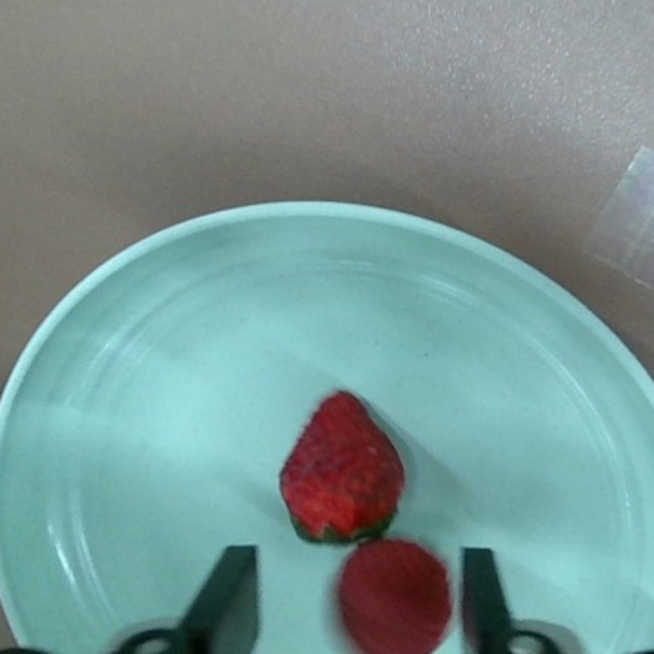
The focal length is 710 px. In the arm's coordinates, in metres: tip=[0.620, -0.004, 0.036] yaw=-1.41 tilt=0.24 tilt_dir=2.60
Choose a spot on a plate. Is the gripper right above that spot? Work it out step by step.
Plate: pixel (88, 420)
Where the gripper would land: (359, 580)
Offset right in the picture ≈ -0.084 m
Offset up in the picture ≈ 0.023 m
Picture right, in the arm's axes = (cos(yaw), sin(yaw)) = (cos(-1.41), sin(-1.41)) = (0.160, -0.987)
Picture up, in the arm's axes = (-sin(yaw), cos(yaw)) = (0.987, 0.160)
Move = offset right · picture right + offset up · picture up = -0.084 · (0.160, -0.987) + 0.023 · (0.987, 0.160) = (0.009, 0.087) m
New position = tip + move = (0.620, -0.004) + (0.009, 0.087) = (0.629, 0.083) m
Distance to move = √(0.009² + 0.087²) = 0.087 m
Lined up (within 0.02 m)? 0.087 ≥ 0.02, so no
